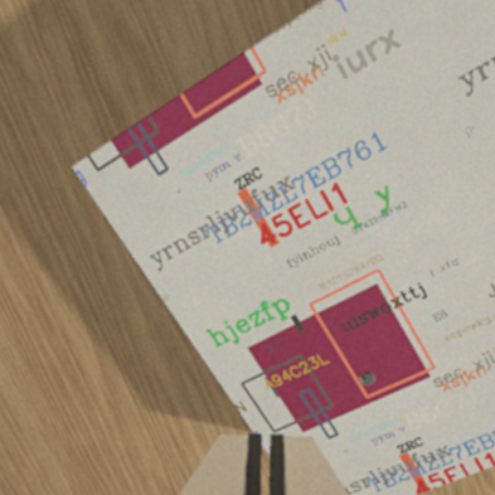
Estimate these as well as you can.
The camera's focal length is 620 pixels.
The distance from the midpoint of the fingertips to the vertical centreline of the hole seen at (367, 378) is 4.2 cm.
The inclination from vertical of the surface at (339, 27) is 90 degrees.
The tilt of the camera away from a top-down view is 20 degrees.
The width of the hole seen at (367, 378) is 0.4 cm.
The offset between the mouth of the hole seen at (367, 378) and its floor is 0.7 cm.
